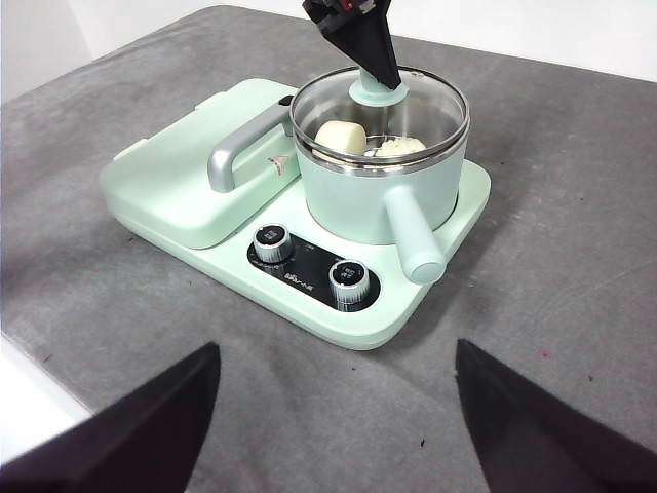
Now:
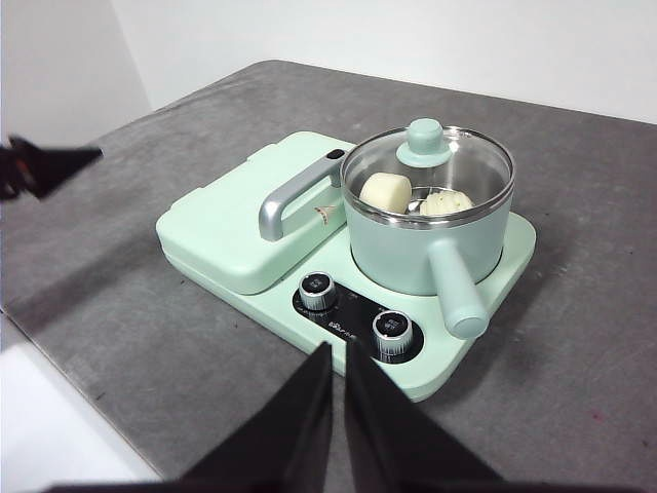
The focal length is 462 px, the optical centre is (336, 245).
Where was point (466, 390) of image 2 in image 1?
[422, 336]
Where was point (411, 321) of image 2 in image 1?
[367, 270]
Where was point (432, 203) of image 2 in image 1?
[387, 150]
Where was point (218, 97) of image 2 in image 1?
[163, 44]
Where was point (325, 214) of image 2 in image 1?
[279, 164]
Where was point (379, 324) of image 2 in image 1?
[335, 273]
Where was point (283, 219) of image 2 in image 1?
[234, 169]
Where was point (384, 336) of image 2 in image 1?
[341, 285]
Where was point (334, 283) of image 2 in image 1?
[289, 235]
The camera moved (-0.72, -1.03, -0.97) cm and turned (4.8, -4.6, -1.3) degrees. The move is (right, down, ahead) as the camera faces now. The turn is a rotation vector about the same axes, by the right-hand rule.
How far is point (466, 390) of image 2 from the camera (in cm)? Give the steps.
In image 1: (422, 336)
Lens distortion: small
With the camera's turn undone = (422, 336) rotated by (-4.8, 4.6, 1.3) degrees = (461, 382)
Shift in y = 382 - 390 = -8 px, too small to triangulate
Depth: about 40.9 cm
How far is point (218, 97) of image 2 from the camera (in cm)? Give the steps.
In image 1: (163, 44)
Lens distortion: small
With the camera's turn undone = (163, 44) rotated by (-4.8, 4.6, 1.3) degrees = (213, 90)
Shift in y = 90 - 97 = -7 px, too small to triangulate
Depth: about 100.2 cm
